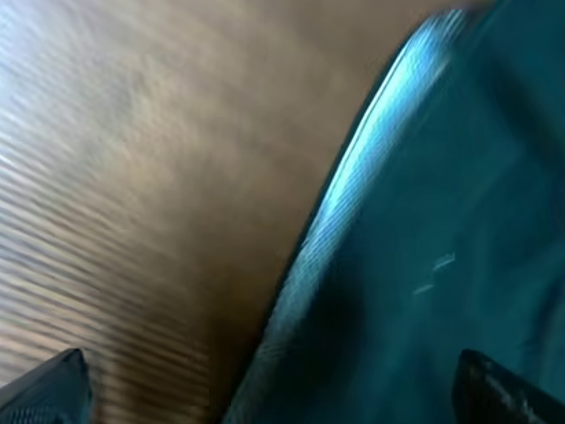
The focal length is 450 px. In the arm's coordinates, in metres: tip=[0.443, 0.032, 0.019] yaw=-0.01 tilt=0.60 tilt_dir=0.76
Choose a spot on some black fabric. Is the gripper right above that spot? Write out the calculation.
Black fabric: at (527, 253)
Spot straight below the gripper: (222, 329)
Error right in the image ~ 0.084 m
Error up in the image ~ 0.020 m
Image right, in the arm's axes = (cos(yaw), sin(yaw)) = (cos(-0.01), sin(-0.01)) = (1.000, -0.010)
Image up, in the arm's axes = (-sin(yaw), cos(yaw)) = (0.010, 1.000)
Move = error right * image right + error up * image up = 0.084 * (1.000, -0.010) + 0.020 * (0.010, 1.000) = (0.084, 0.019) m
Goal = tip + move = (0.443, 0.032) + (0.084, 0.019) = (0.527, 0.051) m
Distance to move = sqrt(0.084**2 + 0.019**2) = 0.086 m
Lined up (within 0.02 m)? 0.086 >= 0.02, so no
